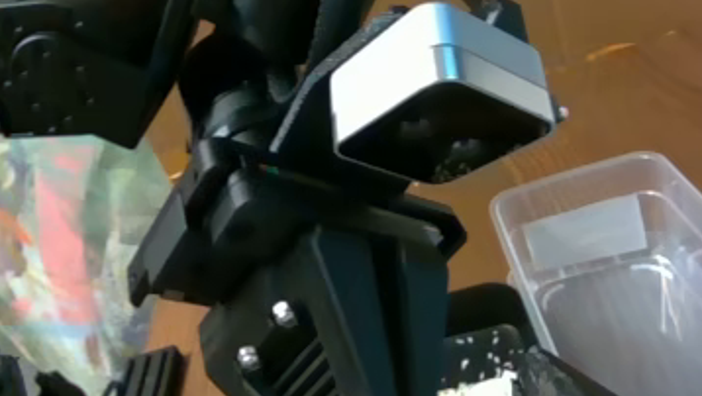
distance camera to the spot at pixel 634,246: 0.568 metres.
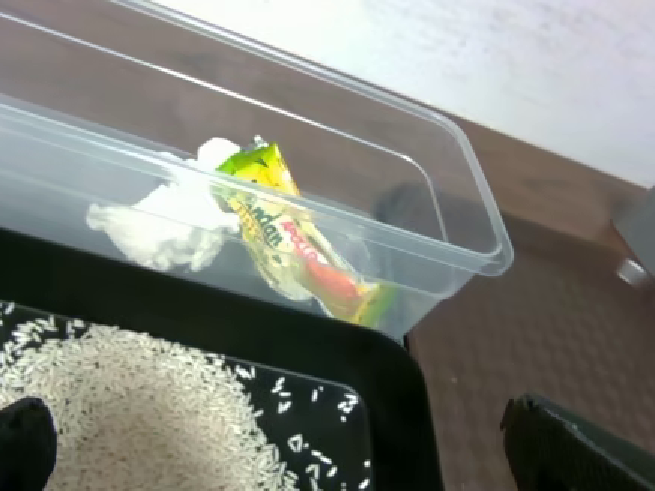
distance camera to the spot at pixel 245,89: 0.293 metres.
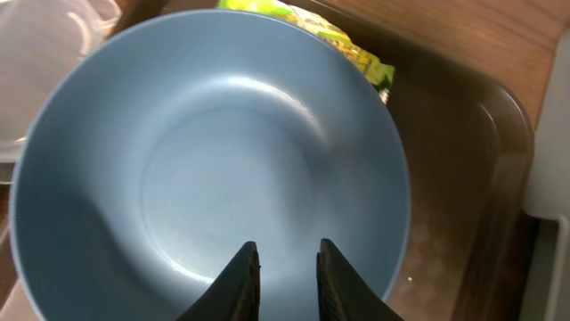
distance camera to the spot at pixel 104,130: 0.173 metres.
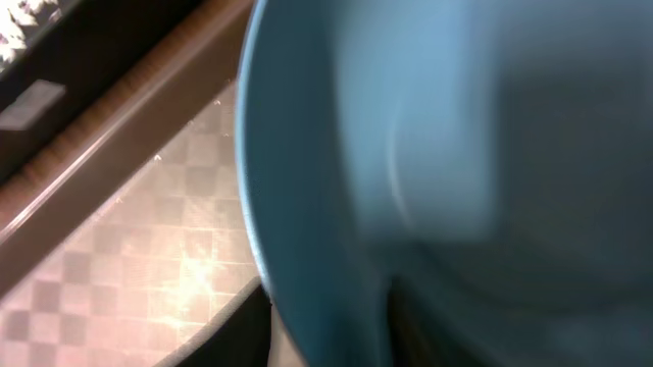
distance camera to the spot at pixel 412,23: 0.110 metres.
